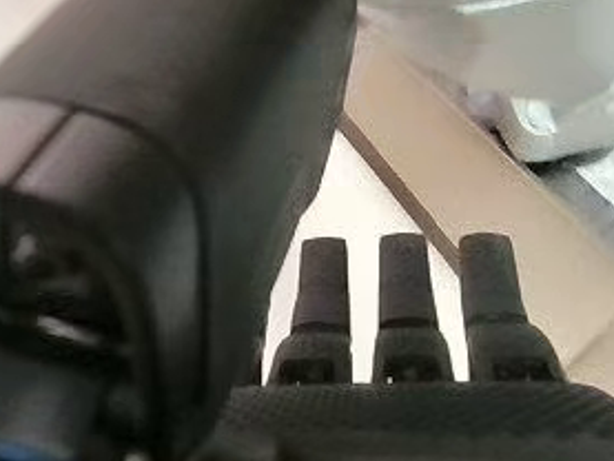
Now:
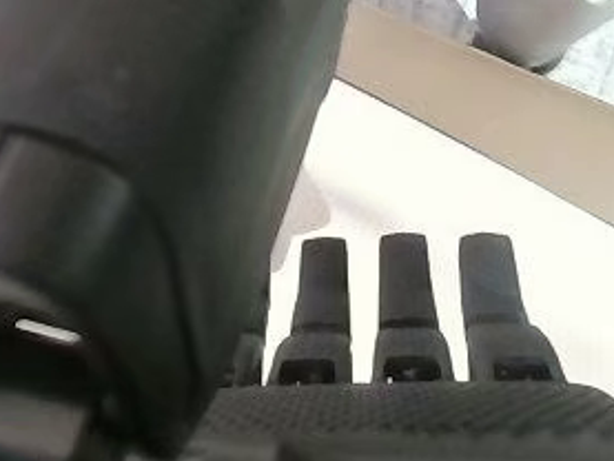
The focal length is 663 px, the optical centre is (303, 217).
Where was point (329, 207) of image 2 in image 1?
hidden
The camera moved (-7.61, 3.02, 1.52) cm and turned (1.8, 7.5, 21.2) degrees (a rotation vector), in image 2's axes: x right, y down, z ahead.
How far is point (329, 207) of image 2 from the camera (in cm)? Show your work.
In image 1: hidden, so can't triangulate
Estimated depth ≈ 29.1 cm
